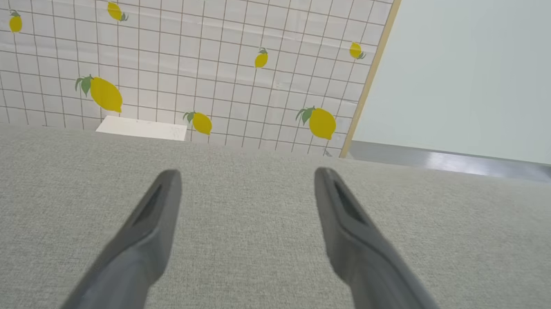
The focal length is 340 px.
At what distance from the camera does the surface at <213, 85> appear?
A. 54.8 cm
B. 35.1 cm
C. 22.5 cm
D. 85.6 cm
D. 85.6 cm
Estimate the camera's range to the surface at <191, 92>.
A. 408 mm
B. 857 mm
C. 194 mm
B. 857 mm
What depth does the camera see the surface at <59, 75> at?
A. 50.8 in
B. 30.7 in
B. 30.7 in
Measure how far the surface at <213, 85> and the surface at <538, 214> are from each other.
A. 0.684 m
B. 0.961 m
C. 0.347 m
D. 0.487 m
A. 0.684 m
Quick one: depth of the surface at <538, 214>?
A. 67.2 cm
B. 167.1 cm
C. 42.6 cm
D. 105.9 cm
C. 42.6 cm
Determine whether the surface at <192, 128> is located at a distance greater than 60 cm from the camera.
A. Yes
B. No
A. Yes
